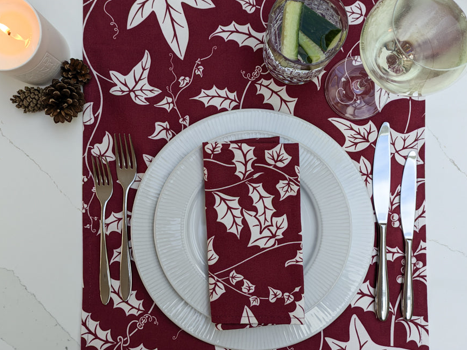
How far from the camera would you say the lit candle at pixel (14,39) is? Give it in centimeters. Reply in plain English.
The estimated depth of the lit candle at pixel (14,39) from the camera is 53.1 cm.
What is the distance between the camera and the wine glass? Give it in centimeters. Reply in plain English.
From the lens, the wine glass is about 48.1 cm away.
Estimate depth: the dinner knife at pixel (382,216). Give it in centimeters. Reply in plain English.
The dinner knife at pixel (382,216) has a depth from the camera of 54.5 cm.
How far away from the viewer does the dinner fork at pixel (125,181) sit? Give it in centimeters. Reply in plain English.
The dinner fork at pixel (125,181) lies at roughly 55.4 cm from the camera.
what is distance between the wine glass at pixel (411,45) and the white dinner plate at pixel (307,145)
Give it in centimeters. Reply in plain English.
Measured point to point, the wine glass at pixel (411,45) and the white dinner plate at pixel (307,145) are 15.4 cm apart.
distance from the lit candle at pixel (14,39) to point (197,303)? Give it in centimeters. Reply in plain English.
A string stretched from the lit candle at pixel (14,39) to point (197,303) would measure 36.6 cm.
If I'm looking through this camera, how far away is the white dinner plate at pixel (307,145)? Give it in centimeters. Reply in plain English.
The white dinner plate at pixel (307,145) has a depth from the camera of 53.8 cm.
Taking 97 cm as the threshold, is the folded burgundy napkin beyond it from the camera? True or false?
false
